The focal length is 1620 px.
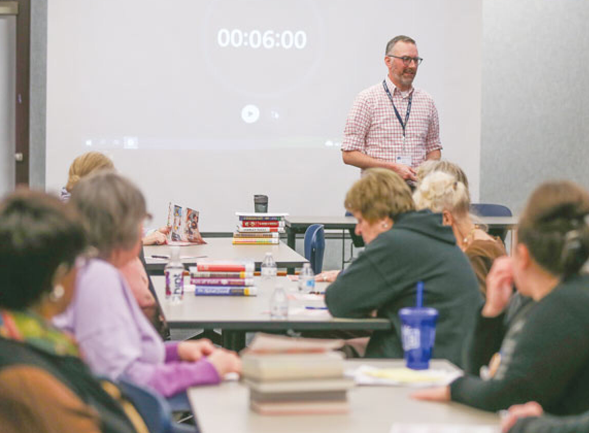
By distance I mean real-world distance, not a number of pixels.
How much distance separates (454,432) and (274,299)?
2.47 meters

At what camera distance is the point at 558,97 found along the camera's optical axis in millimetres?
17821

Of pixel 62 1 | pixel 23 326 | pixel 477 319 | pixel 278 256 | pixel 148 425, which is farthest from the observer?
pixel 62 1

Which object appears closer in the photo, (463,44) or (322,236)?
(322,236)

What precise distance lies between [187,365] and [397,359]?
3.55ft

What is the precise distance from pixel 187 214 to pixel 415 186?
1.82 meters

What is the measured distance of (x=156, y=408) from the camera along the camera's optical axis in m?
3.38

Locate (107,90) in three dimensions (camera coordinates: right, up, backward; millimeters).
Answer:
(-1639, 1104, -14188)

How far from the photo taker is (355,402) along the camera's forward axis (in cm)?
363

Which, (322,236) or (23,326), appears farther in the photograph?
(322,236)

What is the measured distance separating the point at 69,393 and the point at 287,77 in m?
11.9

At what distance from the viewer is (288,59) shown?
14527 millimetres

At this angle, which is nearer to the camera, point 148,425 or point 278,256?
point 148,425

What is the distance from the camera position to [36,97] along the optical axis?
47.5 ft

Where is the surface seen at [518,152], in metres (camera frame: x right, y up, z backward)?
(2.46, 0.71, -17.77)

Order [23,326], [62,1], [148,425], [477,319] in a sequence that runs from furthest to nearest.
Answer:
[62,1] > [477,319] > [148,425] > [23,326]

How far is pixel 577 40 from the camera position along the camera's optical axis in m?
17.8

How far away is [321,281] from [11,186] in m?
7.67

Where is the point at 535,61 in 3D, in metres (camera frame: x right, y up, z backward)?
(2.62, 1.69, -17.60)

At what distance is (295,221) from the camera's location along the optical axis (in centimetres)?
1155

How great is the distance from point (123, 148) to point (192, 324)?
29.4 feet

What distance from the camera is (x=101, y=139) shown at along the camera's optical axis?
46.8ft

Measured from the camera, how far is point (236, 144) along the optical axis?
47.7 feet
